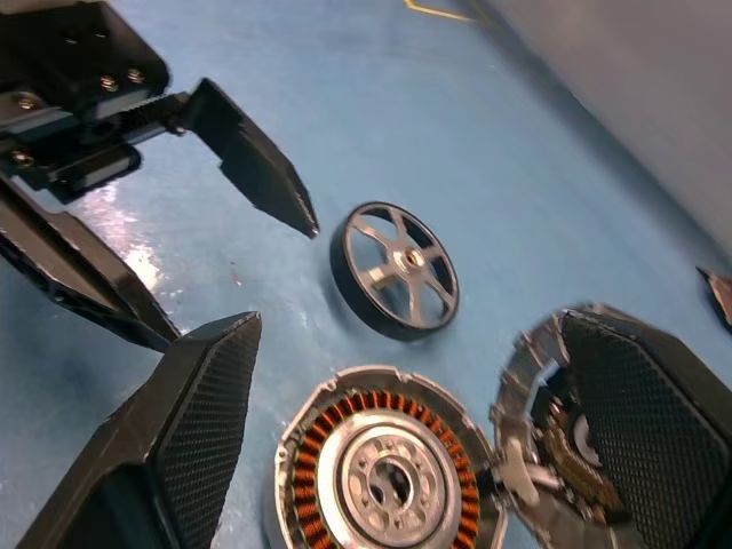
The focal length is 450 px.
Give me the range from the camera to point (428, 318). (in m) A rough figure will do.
It's about 0.27 m away.

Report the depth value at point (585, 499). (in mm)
Roughly 155 mm from the viewpoint.

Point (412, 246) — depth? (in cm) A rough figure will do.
Approximately 28 cm.

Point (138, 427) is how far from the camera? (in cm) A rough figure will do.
Depth: 6 cm.

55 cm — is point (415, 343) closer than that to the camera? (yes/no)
yes

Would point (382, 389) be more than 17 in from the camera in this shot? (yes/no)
no

